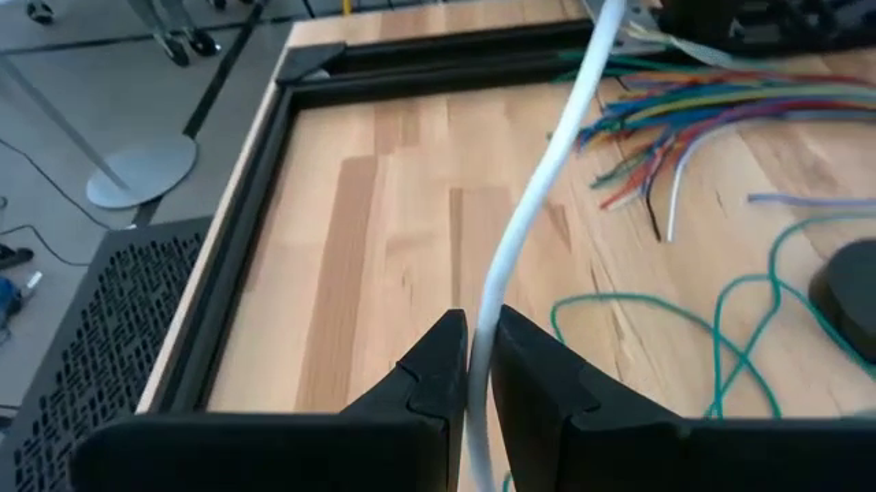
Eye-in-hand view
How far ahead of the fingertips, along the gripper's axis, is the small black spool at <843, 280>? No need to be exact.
113 millimetres ahead.
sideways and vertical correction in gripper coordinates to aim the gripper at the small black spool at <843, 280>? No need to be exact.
It's 199 millimetres to the right and 38 millimetres down.
